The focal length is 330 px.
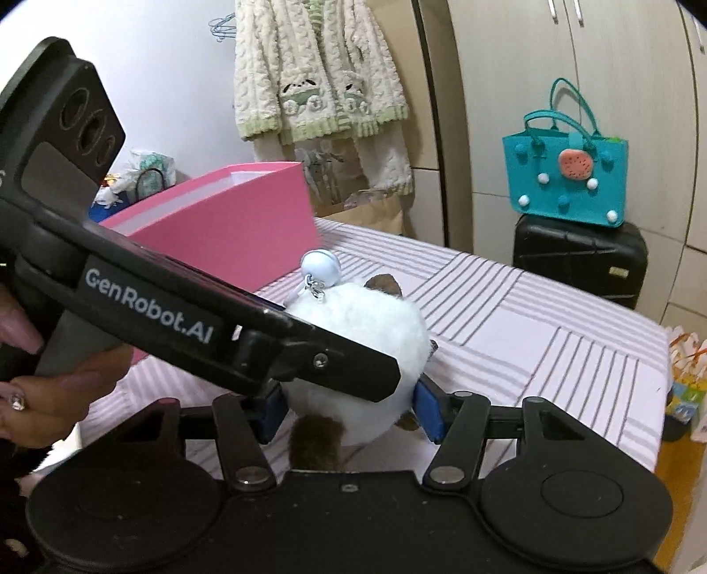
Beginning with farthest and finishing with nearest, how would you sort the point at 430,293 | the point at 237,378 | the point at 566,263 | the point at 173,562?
the point at 566,263
the point at 430,293
the point at 237,378
the point at 173,562

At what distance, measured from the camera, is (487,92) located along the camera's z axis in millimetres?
723

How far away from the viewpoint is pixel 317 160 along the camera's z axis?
1.386m

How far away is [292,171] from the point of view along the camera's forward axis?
0.310 meters

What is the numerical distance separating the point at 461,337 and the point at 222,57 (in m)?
1.627

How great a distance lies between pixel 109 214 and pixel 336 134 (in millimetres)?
877

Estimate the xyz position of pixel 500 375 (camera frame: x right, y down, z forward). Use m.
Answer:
(0.097, 0.043, 0.190)

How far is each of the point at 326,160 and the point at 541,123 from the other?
95.7 centimetres

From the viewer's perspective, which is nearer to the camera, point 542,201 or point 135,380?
point 135,380

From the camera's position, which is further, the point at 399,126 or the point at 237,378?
the point at 399,126

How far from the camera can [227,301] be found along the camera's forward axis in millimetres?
67

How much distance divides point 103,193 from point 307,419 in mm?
1249

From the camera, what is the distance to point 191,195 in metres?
0.423

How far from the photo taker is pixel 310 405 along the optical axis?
12.0 centimetres

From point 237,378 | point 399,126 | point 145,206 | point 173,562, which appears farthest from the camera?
point 399,126

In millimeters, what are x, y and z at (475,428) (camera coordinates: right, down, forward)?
(33, 31, 77)

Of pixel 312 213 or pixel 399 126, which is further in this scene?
pixel 399 126

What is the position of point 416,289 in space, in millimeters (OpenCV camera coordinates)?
(60, -15, 285)

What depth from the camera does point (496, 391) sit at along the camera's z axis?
18.0cm

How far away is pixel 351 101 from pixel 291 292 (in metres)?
0.886

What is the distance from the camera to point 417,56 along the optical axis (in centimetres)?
86.6

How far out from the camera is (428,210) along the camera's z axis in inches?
49.10

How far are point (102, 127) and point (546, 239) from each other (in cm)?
79.0
